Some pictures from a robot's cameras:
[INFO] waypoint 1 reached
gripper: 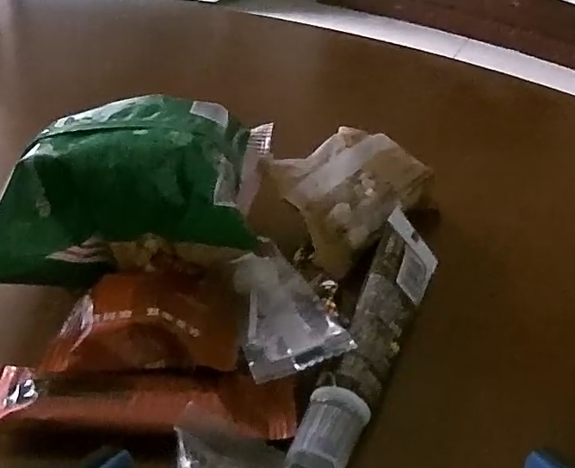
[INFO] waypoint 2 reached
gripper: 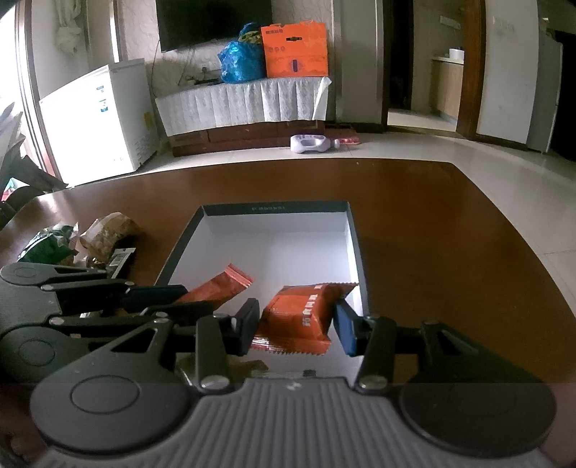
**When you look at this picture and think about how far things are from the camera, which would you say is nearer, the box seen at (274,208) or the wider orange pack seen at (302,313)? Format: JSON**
{"answer": "wider orange pack"}

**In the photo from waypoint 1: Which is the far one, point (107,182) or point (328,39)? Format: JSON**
{"answer": "point (328,39)"}

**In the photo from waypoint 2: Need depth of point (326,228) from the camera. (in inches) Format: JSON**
{"answer_in": 11.7}

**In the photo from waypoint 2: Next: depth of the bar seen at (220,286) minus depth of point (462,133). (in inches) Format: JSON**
{"answer_in": -75.2}

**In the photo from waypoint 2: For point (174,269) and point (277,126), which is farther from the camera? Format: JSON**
{"answer": "point (277,126)"}

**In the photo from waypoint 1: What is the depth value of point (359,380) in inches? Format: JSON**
{"answer_in": 8.6}

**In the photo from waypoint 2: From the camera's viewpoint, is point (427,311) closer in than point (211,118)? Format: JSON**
{"answer": true}

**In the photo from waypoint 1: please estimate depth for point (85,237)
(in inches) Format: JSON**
{"answer_in": 9.9}

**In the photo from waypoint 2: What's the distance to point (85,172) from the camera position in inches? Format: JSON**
{"answer_in": 65.2}

